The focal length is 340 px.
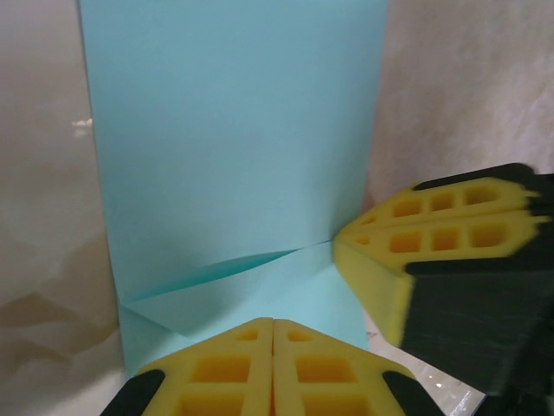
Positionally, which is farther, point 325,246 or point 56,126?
point 325,246

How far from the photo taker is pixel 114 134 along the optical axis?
7.7 cm

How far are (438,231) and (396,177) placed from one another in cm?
5.4

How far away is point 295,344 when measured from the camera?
74 mm

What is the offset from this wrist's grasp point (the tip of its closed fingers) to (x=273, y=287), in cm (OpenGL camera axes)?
(0.0, 0.8, -2.6)

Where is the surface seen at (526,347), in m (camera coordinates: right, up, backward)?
(0.068, -0.036, -0.089)

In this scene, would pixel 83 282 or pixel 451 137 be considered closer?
pixel 83 282

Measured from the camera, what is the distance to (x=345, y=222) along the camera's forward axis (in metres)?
0.137

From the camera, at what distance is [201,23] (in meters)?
0.083

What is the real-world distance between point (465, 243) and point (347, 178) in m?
0.049

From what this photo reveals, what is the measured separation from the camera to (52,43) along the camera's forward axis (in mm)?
66

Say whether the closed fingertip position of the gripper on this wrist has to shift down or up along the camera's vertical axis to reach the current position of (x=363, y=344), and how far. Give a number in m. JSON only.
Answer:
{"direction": "down", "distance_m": 0.032}

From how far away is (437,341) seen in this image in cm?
9.9

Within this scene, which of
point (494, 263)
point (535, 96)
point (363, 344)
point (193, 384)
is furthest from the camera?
point (535, 96)

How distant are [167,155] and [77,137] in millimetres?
20

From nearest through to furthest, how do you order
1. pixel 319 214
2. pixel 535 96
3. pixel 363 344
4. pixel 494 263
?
pixel 494 263 → pixel 319 214 → pixel 363 344 → pixel 535 96

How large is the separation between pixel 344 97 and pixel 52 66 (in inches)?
3.46

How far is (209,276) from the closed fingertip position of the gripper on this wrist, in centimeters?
2.6

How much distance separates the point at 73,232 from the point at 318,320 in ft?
0.324

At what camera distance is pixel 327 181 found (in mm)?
124

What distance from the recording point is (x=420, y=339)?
0.330 feet

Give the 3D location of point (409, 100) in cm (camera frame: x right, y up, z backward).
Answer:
(5.9, 4.7, -14.4)

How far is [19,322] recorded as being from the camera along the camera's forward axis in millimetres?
74

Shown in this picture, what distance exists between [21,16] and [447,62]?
0.161 metres

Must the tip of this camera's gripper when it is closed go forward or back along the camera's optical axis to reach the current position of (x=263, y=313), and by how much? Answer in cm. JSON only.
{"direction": "forward", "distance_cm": 2.6}

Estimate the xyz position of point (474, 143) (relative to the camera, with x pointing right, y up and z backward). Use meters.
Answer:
(0.117, 0.039, -0.194)

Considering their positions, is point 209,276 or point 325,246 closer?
point 209,276
